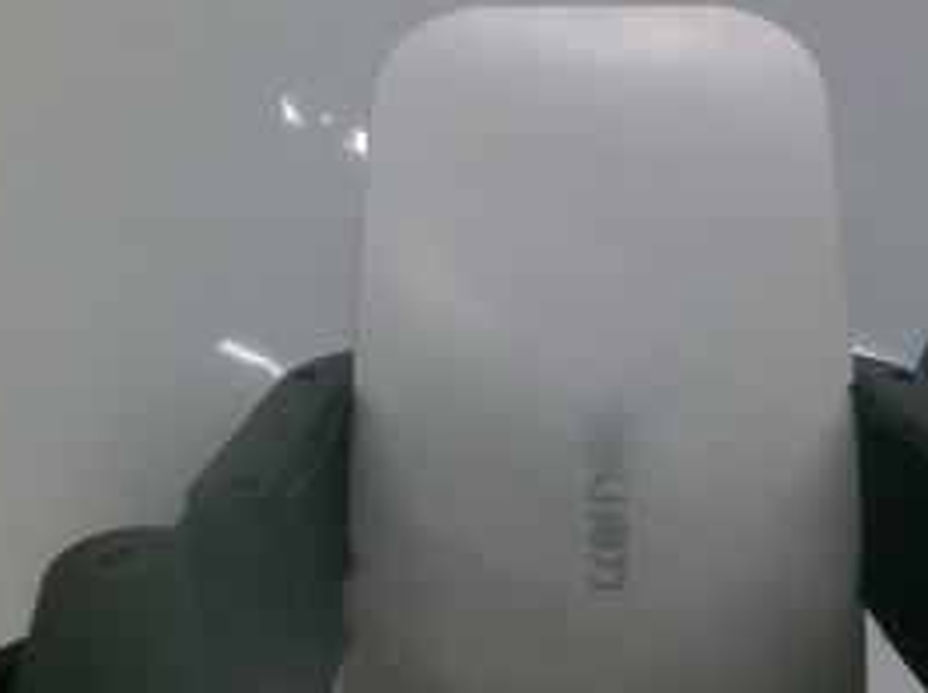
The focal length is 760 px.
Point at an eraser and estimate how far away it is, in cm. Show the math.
Pixel: (597, 397)
Edge pixels: (355, 392), (845, 392)
Size in the image = 845 - 355 = 490 px
Real size: about 5.7 cm
Depth = focal length * real size / size in the image = 760 * 5.7 / 490 = 8.8 cm
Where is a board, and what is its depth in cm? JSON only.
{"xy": [47, 201], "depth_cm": 20.8}
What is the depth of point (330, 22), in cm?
20.7
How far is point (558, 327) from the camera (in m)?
0.09
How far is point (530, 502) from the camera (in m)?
0.09
